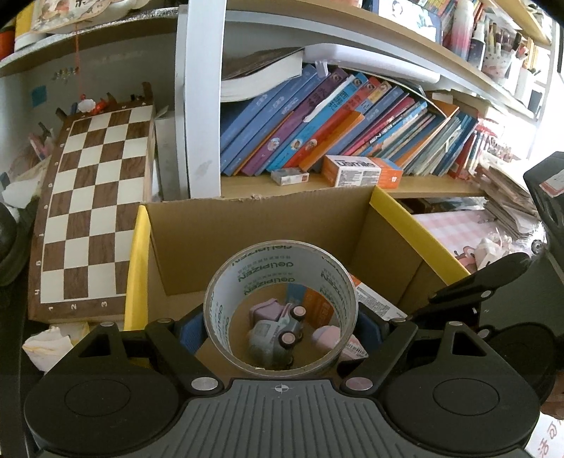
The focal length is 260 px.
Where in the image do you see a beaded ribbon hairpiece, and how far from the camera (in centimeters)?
I can't tell, because I don't see any beaded ribbon hairpiece.

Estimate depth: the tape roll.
Looks like 22.9 cm.

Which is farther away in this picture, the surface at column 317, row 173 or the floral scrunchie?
I can't answer that: there isn't a floral scrunchie in the photo.

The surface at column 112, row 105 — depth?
Around 27.6 cm.

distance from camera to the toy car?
That's 20.7 cm.

